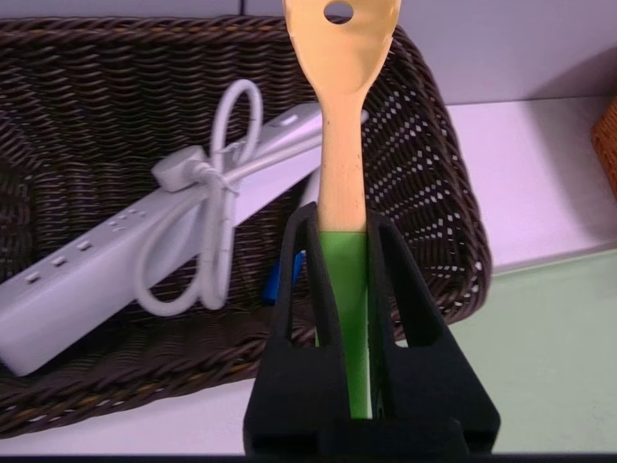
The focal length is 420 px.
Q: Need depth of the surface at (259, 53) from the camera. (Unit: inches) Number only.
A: 10.4
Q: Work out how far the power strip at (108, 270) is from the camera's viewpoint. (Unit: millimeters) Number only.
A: 210
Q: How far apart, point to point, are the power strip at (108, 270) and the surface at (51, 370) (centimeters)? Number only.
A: 5.8
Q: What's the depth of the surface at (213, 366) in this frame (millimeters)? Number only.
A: 190
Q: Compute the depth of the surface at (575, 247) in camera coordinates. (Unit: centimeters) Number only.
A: 37.6
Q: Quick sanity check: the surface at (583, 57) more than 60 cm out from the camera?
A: nope
